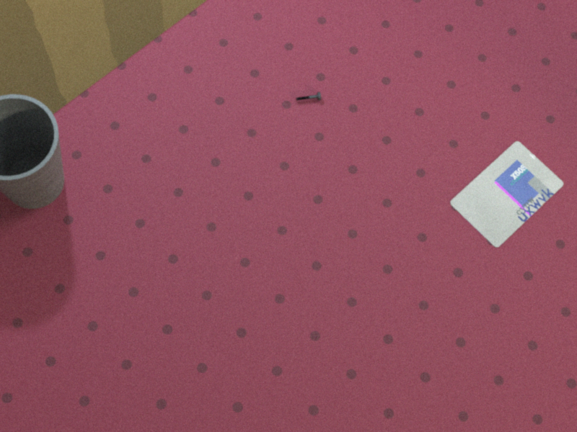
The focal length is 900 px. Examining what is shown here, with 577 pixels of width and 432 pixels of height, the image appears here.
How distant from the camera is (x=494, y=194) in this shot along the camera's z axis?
748 mm

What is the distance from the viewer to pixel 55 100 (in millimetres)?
1125

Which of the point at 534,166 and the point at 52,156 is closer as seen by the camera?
the point at 52,156

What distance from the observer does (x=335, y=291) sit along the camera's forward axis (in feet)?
2.33

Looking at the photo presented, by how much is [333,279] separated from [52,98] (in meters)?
0.56

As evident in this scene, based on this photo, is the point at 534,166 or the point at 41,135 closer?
the point at 41,135

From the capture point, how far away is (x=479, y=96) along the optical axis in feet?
2.56

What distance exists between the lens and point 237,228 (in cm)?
72.5

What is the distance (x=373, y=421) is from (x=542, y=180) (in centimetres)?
25.0

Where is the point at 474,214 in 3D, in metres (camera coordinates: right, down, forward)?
(0.154, -0.001, 0.740)

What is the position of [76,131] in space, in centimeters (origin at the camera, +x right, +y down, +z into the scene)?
(-17.6, -7.0, 74.7)

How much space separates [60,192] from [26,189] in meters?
0.06

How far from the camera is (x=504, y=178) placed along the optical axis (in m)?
0.75

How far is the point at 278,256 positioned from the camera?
2.358 ft

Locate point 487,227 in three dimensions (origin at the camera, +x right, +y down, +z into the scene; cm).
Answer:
(16.3, 0.9, 73.7)

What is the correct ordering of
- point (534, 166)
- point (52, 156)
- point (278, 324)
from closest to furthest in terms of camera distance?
point (52, 156) → point (278, 324) → point (534, 166)

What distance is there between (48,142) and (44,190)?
42 millimetres

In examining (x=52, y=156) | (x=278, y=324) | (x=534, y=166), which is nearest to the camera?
(x=52, y=156)

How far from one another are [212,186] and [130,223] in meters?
0.07

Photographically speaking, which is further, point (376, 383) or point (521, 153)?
point (521, 153)

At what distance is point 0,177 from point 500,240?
0.39 meters

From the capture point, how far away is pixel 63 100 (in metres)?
1.14

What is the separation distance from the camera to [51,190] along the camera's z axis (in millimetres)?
699
